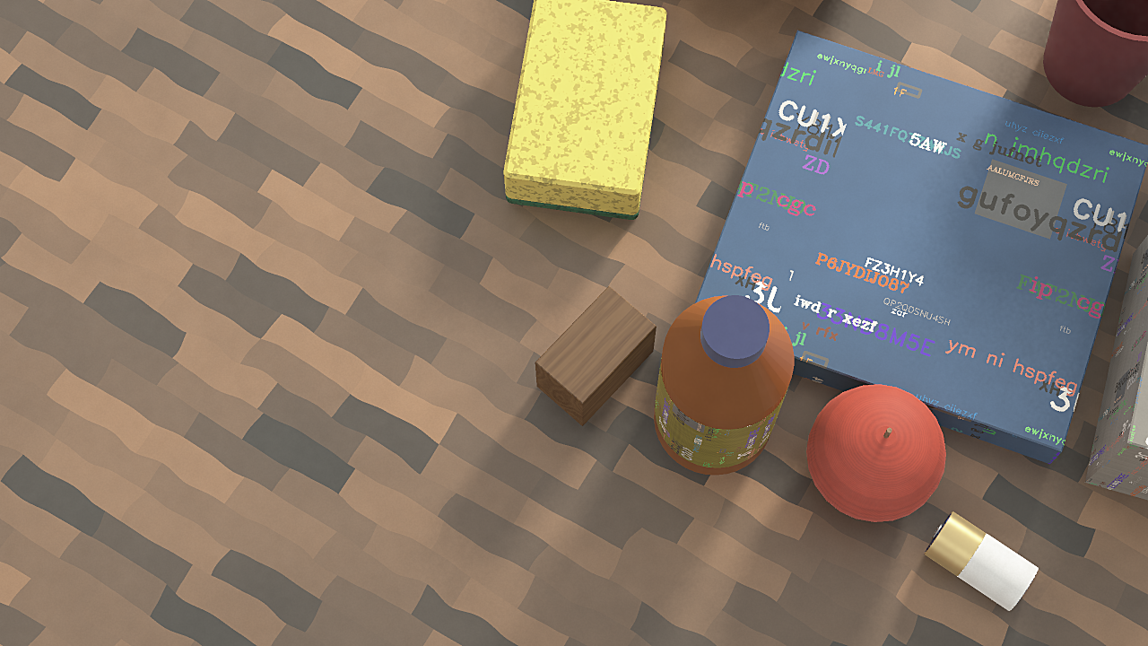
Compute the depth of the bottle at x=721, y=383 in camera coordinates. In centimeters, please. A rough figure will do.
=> 82
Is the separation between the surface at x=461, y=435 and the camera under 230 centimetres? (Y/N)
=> Y.
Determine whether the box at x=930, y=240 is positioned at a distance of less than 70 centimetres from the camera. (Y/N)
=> N.
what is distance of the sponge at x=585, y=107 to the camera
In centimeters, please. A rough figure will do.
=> 96
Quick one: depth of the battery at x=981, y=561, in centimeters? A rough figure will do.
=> 89
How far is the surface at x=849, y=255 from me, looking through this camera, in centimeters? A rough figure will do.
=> 94
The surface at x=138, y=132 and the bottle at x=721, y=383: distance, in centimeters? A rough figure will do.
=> 38
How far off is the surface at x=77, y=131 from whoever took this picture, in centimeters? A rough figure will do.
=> 99
